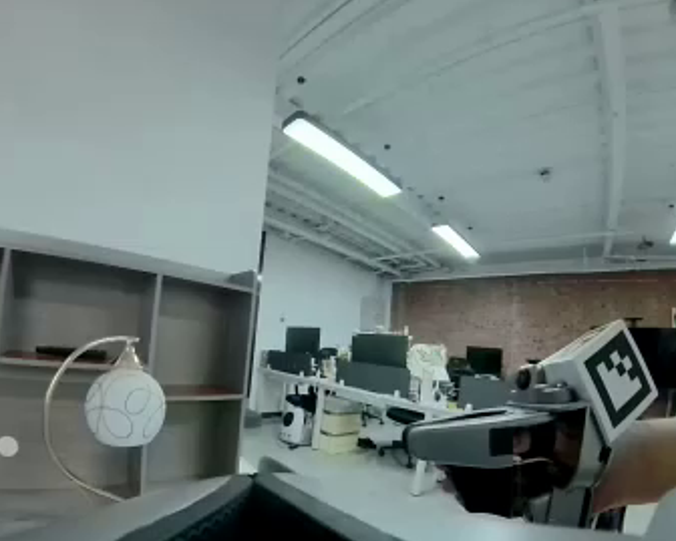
pixel (443, 165) depth value = 10.5 feet
the lamp at (125, 407) camera distance = 1.1 feet
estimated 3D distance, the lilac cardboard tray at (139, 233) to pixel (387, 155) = not visible
